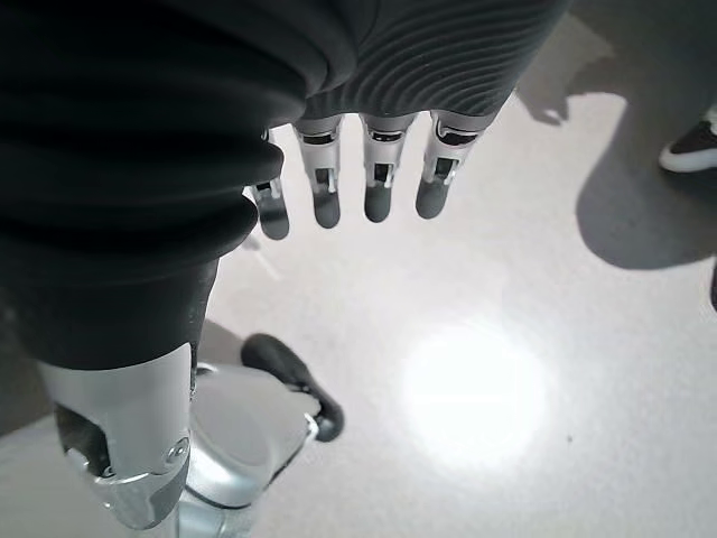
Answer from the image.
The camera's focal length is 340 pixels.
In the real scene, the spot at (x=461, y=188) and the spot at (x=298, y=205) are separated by 289 millimeters, point to point.
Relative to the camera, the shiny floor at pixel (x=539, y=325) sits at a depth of 577 millimeters.
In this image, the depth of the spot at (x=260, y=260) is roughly 599 millimeters.
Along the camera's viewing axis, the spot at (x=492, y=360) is 569 millimeters out.
